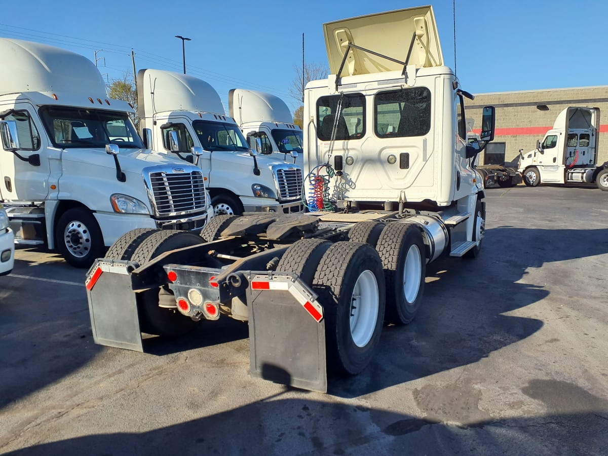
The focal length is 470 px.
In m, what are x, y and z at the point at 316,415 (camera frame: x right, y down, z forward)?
(0.09, 1.30, 3.25)

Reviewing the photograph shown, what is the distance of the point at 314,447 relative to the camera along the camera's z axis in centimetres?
290

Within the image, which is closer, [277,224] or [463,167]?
[277,224]

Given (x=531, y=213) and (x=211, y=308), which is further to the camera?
(x=531, y=213)

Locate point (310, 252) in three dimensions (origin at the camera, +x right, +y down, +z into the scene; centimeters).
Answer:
(5, 20, 374)

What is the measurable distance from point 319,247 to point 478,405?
167cm

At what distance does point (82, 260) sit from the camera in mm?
7449

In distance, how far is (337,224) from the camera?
241 inches

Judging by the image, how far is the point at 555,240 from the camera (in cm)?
1026

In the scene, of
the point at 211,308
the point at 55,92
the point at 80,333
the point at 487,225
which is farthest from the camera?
the point at 487,225

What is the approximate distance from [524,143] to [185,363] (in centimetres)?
3162

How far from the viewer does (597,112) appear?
898 inches

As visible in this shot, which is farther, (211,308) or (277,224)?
(277,224)

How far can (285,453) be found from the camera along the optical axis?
2.85m

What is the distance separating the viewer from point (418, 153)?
6.65 metres

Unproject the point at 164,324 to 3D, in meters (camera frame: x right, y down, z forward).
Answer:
(-1.29, 0.89, 4.35)

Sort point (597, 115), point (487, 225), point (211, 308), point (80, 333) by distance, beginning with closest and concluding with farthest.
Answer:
point (211, 308) < point (80, 333) < point (487, 225) < point (597, 115)

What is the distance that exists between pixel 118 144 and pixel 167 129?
255 centimetres

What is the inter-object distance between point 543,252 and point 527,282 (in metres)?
2.58

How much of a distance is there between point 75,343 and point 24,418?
52.8 inches

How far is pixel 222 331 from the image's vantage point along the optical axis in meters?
4.87

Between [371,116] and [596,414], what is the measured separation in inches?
187

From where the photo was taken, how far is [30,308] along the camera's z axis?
559 centimetres
